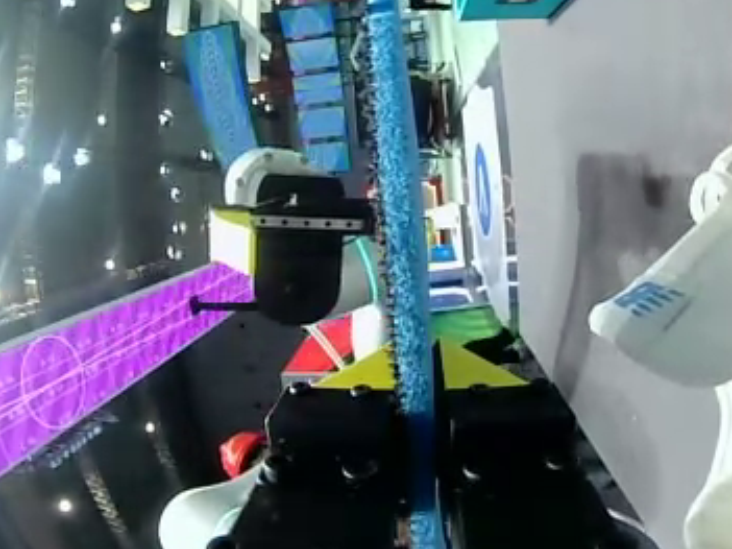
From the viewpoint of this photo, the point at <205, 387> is 7.39 m away.
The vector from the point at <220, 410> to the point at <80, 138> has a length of 4.89 m.
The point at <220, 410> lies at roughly 7.29 m from the camera.
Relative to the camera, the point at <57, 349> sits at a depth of 4.40 m.
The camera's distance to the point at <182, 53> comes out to 6.68 m.
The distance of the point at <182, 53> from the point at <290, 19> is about 2.07 m.
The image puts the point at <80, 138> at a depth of 4.83 m.
